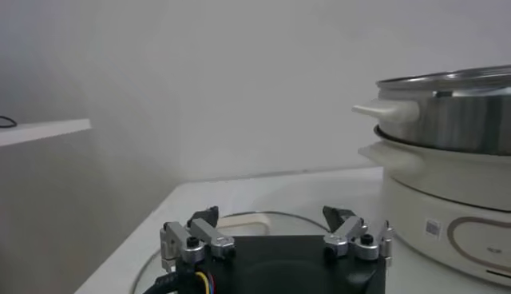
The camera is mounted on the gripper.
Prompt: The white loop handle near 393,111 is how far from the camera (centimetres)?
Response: The white loop handle near 393,111 sits about 29.9 centimeters away.

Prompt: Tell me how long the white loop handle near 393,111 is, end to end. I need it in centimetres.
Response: I make the white loop handle near 393,111 about 8.2 centimeters.

